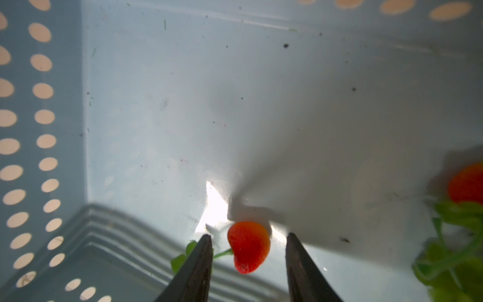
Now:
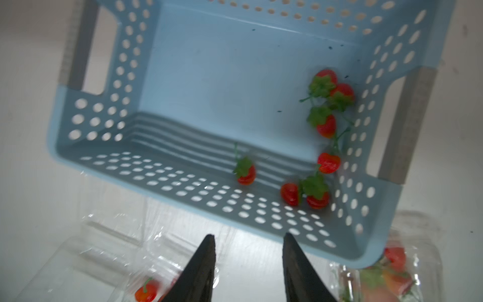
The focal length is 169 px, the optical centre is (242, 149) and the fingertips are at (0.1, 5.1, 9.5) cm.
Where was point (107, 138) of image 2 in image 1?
[31, 277]
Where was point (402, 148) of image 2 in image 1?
out of view
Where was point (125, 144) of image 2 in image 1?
[75, 258]
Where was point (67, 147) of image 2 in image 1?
out of view
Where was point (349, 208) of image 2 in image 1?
out of view
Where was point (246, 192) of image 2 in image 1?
out of view
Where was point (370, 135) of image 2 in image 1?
out of view
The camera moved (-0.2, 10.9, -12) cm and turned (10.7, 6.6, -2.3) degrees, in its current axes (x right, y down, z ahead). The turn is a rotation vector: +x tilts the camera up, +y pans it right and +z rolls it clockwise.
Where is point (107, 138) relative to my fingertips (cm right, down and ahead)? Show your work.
In image 1: (31, 277)
Lens distortion: small
With the camera's turn undone = (31, 277) rotated by (-10.7, -6.6, 2.3) degrees = (-93, 359)
Shift in y = 359 - 138 = 221 px
Pixels from centre = 359 - 149 = 210 px
Depth = (focal length * move down - pixels from centre * move ahead) / shift = (169 * 10.9 - 210 * (-12)) / 221 = (1842.1 - (-2520)) / 221 = 4362.1 / 221 = 19.7 cm
Right of the camera = (x - centre x) * depth / focal length = (107 - 242) * 19.7 / 169 = -15.7 cm
Down from the camera = (y - centre y) * depth / focal length = (138 - 149) * 19.7 / 169 = -1.3 cm
Offset = (right, down, depth) - fingertips = (-15.7, -1.3, 19.7) - (0.1, 5.1, 9.5) = (-15.8, -6.4, 10.2) cm
If I closed now, would that point be between the fingertips? no
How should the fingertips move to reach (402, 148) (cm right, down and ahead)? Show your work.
In image 1: out of view, so can't triangulate
Estimated depth: about 12.4 cm
Right of the camera = (x - centre x) * depth / focal length = (402 - 242) * 12.4 / 169 = 11.7 cm
Down from the camera = (y - centre y) * depth / focal length = (148 - 149) * 12.4 / 169 = -0.1 cm
Offset = (right, down, depth) - fingertips = (11.7, -0.1, 12.4) - (0.1, 5.1, 9.5) = (11.6, -5.2, 2.9) cm
If I closed now, would that point be between the fingertips? no
